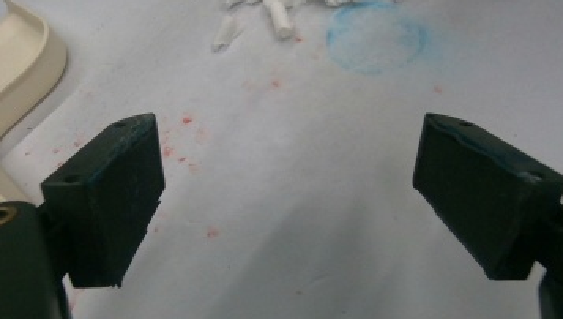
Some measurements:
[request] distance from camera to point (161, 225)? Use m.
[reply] About 0.139 metres.
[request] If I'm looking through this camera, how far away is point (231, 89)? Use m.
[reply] About 0.167 metres.
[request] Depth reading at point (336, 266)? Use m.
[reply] About 0.120 metres.
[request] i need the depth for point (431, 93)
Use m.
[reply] About 0.145 metres.
